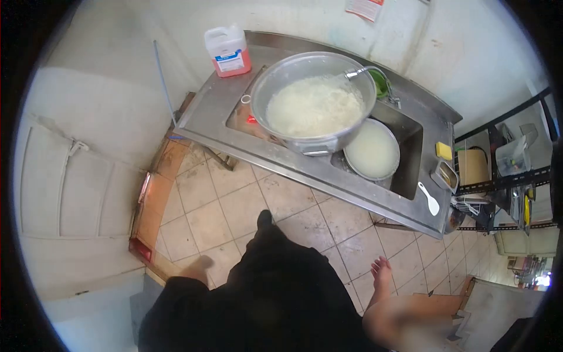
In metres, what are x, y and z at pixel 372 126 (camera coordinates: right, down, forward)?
(0.472, -0.328, 0.935)

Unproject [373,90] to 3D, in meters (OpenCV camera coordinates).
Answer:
(0.304, -0.339, 0.547)

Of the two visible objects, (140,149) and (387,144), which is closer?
(387,144)

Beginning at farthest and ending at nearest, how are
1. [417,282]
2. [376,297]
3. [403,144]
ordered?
[417,282], [403,144], [376,297]

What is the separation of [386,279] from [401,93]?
0.942m

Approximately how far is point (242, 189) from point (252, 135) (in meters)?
0.905

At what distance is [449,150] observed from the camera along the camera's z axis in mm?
728

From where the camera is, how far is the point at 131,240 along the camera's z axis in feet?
4.773

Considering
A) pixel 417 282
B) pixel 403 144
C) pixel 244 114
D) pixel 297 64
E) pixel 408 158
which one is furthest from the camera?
pixel 417 282

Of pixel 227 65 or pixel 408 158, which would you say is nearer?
pixel 227 65

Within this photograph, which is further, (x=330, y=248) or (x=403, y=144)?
(x=330, y=248)

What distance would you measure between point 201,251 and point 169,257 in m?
0.452

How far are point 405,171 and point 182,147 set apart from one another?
2.024m

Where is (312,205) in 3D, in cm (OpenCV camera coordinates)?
(19.1, 19.3, 157.4)

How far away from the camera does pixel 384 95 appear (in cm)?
78.5

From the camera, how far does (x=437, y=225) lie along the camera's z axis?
66.4 centimetres

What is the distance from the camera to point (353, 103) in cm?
77.0

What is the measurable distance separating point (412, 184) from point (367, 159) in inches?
11.07

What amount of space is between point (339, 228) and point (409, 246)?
79.3 cm

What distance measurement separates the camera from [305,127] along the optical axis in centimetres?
74.9

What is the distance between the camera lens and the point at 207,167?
5.404 ft

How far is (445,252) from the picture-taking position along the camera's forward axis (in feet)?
4.493

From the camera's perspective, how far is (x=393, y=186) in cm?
96.8
